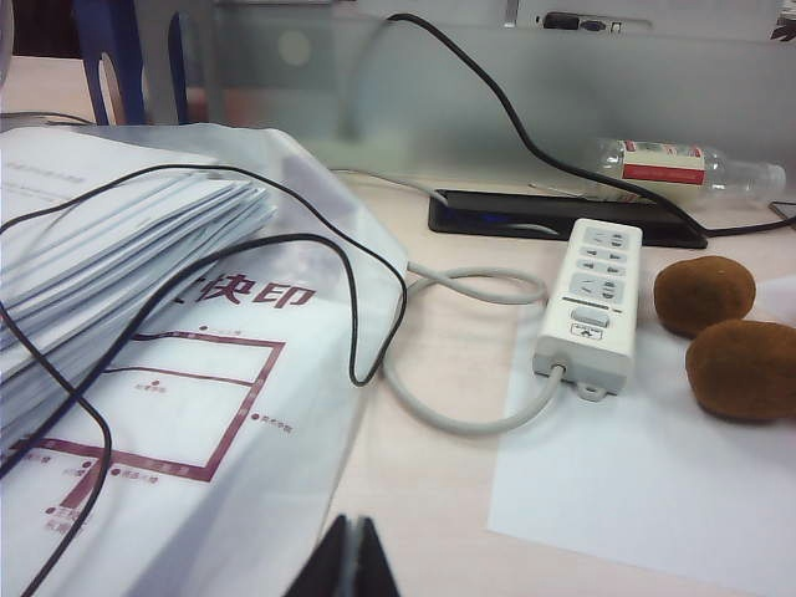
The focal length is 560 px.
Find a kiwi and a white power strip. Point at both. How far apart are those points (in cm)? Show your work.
Kiwi: pixel (739, 361), depth ≈ 30.9 cm
White power strip: pixel (587, 336), depth ≈ 34.1 cm
Difference across the image ≈ 7.3 cm
Depth difference = 34.1 - 30.9 = 3.2 cm
Straight-line distance = √(difference across the image² + depth difference²) = √(7.3² + 3.2²) = 8.0 cm
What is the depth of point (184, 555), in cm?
22.9
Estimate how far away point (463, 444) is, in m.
0.310
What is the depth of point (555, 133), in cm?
63.1
